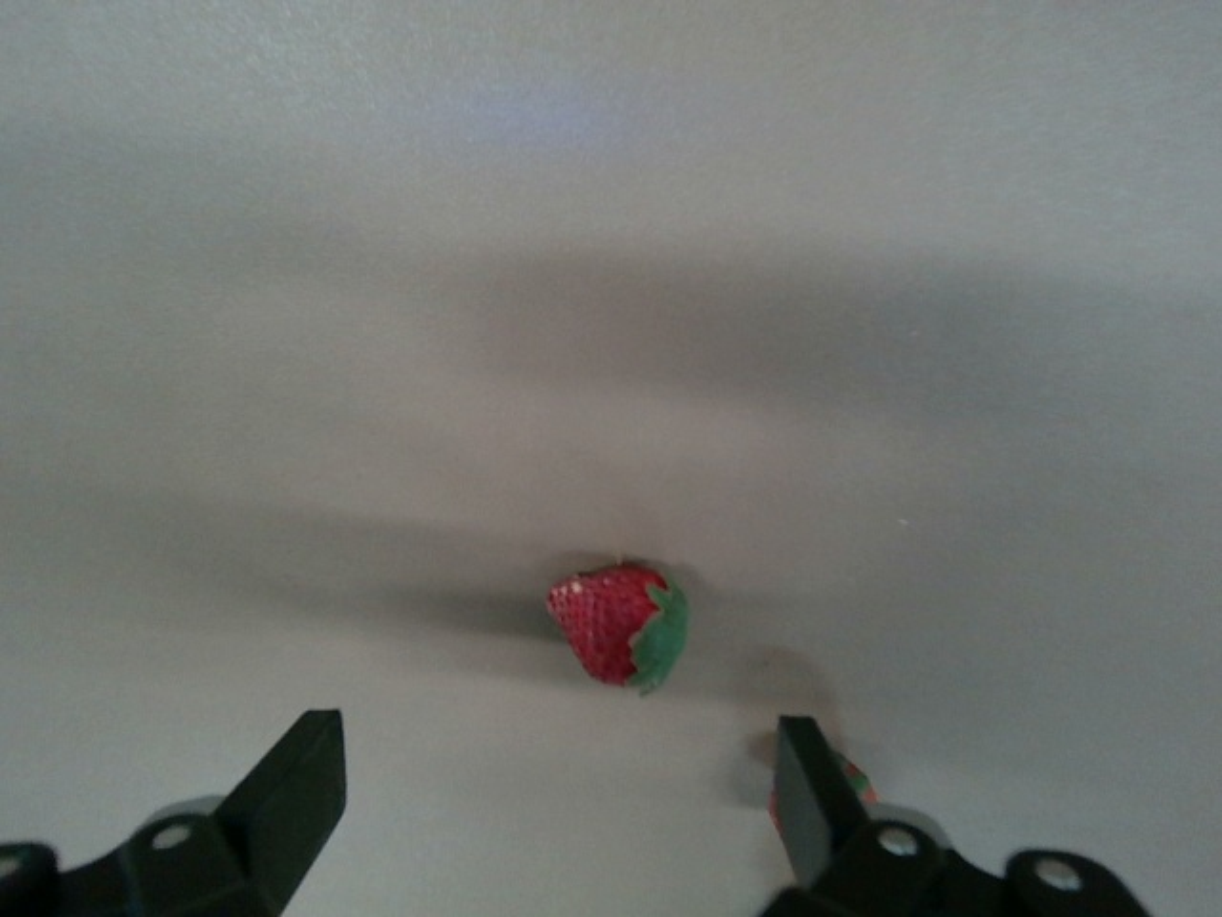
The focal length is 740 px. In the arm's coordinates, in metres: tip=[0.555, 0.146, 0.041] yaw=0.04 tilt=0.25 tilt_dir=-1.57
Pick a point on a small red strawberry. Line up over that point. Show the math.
Small red strawberry: at (621, 616)
Going straight down, the gripper lands at: (574, 647)
Error right in the image ≈ 0.012 m
Error up in the image ≈ 0.010 m
Image right, in the arm's axes = (cos(yaw), sin(yaw)) = (cos(0.04), sin(0.04)) = (0.999, 0.040)
Image up, in the arm's axes = (-sin(yaw), cos(yaw)) = (-0.040, 0.999)
Move = error right × image right + error up × image up = 0.012 × (0.999, 0.040) + 0.010 × (-0.040, 0.999) = (0.012, 0.010) m
New position = tip + move = (0.555, 0.146) + (0.012, 0.010) = (0.567, 0.156) m
Length of the move = √(0.012² + 0.010²) = 0.016 m
Already lined up (within 0.02 m)? 0.016 < 0.02, so yes
